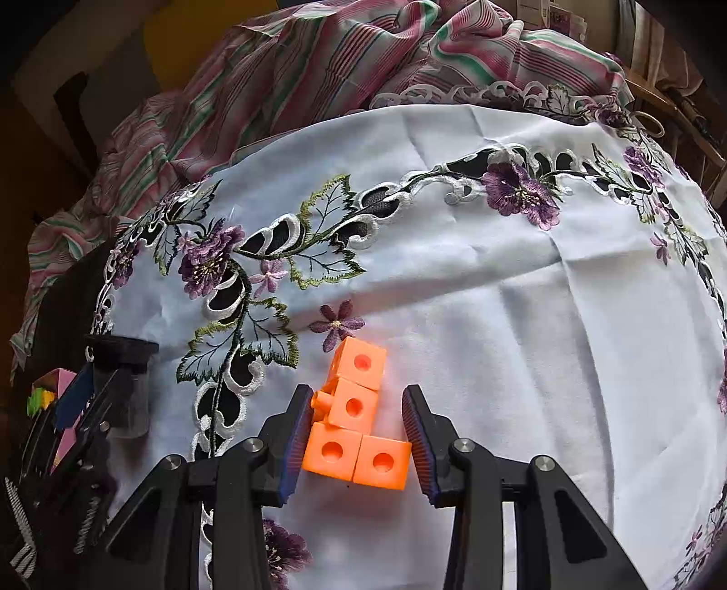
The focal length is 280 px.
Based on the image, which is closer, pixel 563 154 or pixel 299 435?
pixel 299 435

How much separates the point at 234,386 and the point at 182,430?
0.172 feet

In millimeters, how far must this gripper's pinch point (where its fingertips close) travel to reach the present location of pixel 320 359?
30

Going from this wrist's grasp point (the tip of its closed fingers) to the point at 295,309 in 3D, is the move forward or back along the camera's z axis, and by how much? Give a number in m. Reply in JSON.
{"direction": "forward", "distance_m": 0.027}

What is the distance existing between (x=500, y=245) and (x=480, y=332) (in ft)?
0.180

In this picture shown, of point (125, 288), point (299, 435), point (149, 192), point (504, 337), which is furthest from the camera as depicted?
point (149, 192)

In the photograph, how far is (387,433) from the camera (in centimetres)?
12.5

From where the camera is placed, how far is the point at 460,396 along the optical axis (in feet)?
0.406

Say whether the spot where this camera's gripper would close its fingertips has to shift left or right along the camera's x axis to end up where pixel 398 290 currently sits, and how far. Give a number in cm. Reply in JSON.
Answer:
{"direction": "right", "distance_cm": 2.1}

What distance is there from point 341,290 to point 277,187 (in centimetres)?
11.4

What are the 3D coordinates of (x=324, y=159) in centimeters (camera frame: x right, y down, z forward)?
(-2.6, -12.6, 19.7)

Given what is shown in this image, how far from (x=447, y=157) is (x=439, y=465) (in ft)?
0.649

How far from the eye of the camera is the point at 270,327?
0.157m

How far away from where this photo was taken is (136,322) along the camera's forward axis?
18.4cm

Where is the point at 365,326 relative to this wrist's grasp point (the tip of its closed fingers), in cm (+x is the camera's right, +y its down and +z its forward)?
(0.3, -3.2, 1.7)

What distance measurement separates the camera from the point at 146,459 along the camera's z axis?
13.6 centimetres

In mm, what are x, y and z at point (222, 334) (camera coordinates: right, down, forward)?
(-85, 11, 162)

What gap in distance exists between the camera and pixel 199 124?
0.344 m

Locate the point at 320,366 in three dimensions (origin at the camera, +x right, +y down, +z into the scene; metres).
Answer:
(-0.019, 0.026, 0.144)

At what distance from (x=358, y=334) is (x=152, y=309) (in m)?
0.171

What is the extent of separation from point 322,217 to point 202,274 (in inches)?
3.88

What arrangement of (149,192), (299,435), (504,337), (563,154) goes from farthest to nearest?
(149,192) → (563,154) → (504,337) → (299,435)

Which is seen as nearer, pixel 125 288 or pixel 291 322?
pixel 291 322

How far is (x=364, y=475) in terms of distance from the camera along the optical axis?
95 millimetres

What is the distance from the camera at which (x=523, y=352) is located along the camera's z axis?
123 mm

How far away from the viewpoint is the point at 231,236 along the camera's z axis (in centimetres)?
19.0
